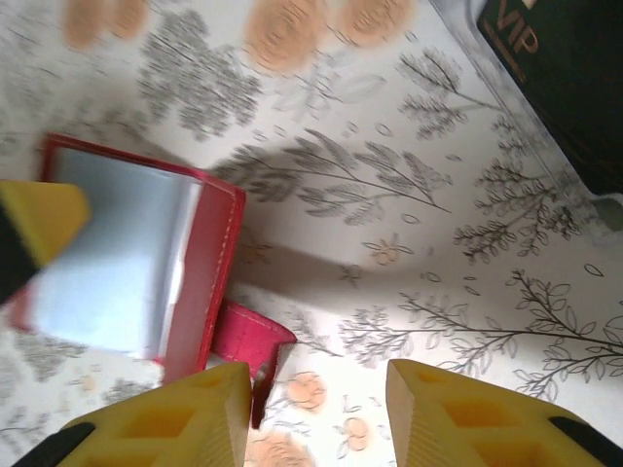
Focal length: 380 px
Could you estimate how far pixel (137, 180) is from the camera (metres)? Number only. 0.176
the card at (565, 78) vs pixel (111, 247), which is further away pixel (111, 247)
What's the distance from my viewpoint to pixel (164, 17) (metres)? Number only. 0.202
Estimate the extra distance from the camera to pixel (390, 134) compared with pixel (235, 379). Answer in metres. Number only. 0.070
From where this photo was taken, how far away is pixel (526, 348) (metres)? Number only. 0.129
